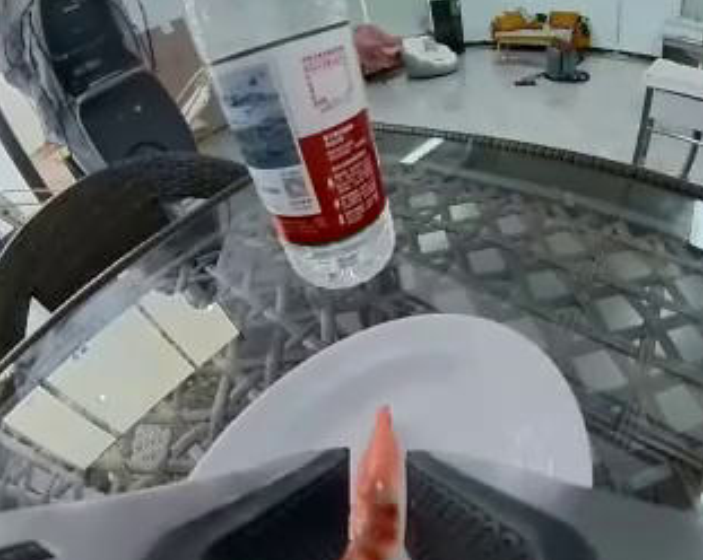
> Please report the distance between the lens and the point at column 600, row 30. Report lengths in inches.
Seen from the camera, the point at column 600, row 30 lies at a depth of 142.0 inches.
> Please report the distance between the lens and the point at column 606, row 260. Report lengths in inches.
Seen from the camera, the point at column 606, row 260 lies at a depth of 6.3 inches.
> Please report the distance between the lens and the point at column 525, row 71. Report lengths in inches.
Seen from the camera, the point at column 525, row 71 lies at a depth of 139.3 inches.
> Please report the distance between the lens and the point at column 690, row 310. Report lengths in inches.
Seen from the camera, the point at column 690, row 310 lies at a depth of 4.9 inches.
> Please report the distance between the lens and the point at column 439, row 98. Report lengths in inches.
Seen from the camera, the point at column 439, row 98 lies at a depth of 128.7 inches.
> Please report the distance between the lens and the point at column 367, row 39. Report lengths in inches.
Seen from the camera, the point at column 367, row 39 lies at a depth of 158.9 inches.
